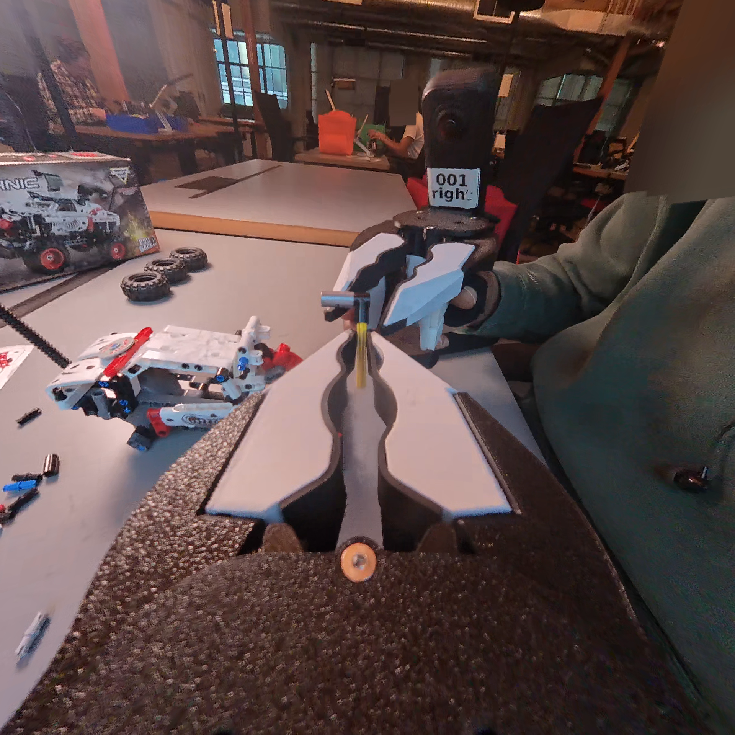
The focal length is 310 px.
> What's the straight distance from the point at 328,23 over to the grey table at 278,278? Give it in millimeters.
6838 mm.
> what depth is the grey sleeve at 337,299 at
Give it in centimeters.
14.9 cm.
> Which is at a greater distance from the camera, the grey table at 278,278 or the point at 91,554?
The grey table at 278,278.
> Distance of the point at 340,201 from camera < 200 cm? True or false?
True.
